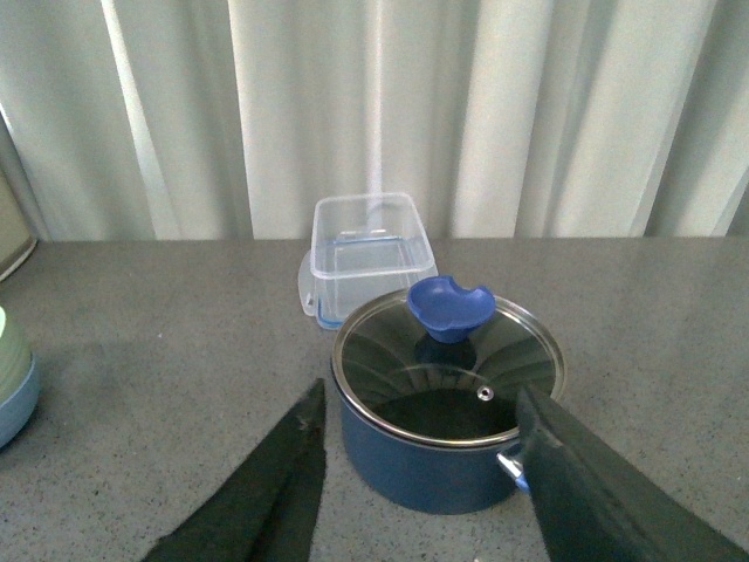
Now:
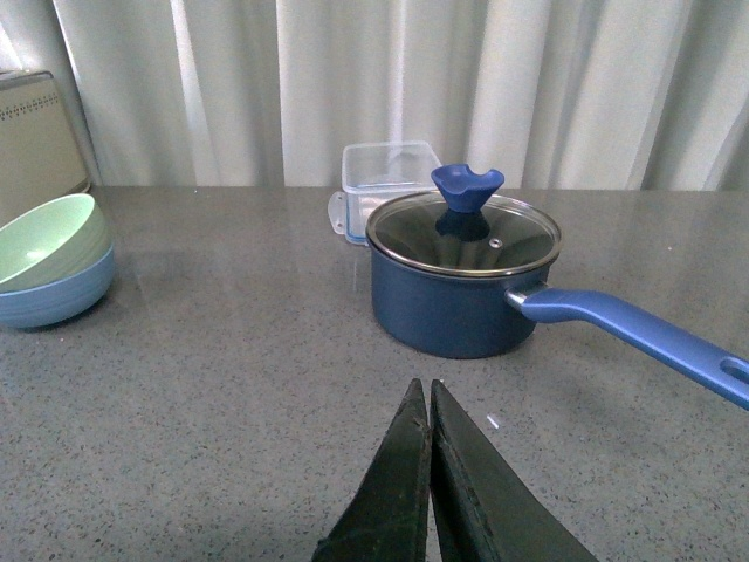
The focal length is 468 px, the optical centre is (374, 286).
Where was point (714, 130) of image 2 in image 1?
[725, 174]
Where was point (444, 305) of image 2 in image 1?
[423, 469]
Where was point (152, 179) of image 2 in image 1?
[106, 233]
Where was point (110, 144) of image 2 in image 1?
[56, 198]
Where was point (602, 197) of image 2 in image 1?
[603, 249]
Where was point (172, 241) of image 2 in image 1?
[120, 326]
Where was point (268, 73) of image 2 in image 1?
[229, 118]
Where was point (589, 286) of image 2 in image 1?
[593, 387]
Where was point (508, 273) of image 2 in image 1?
[500, 440]
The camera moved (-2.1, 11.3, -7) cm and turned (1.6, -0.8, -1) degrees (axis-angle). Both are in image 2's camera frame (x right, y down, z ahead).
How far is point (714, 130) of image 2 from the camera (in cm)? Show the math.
Same point in image 1: (725, 174)
Lens distortion: small
With the camera's turn undone = (725, 174) rotated by (-1.6, 0.8, 1) degrees = (735, 193)
Disparity in y = 193 − 130 = 63 px
Pixels from centre = 193 − 286 = -93 px
Depth = (focal length × move down − pixels from centre × move ahead) / disparity = (468 × 11.3 − (-93) × (-7)) / 63 = (5288.4 − 651) / 63 = 4637.4 / 63 = 73.6 cm
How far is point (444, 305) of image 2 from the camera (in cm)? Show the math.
Same point in image 1: (423, 469)
Lens distortion: small
With the camera's turn undone = (423, 469) rotated by (-1.6, 0.8, 1) degrees = (427, 485)
Disparity in y = 485 − 305 = 180 px
Pixels from centre = 485 − 286 = 199 px
Depth = (focal length × move down − pixels from centre × move ahead) / disparity = (468 × 11.3 − 199 × (-7)) / 180 = (5288.4 − (-1393)) / 180 = 6681.4 / 180 = 37.1 cm
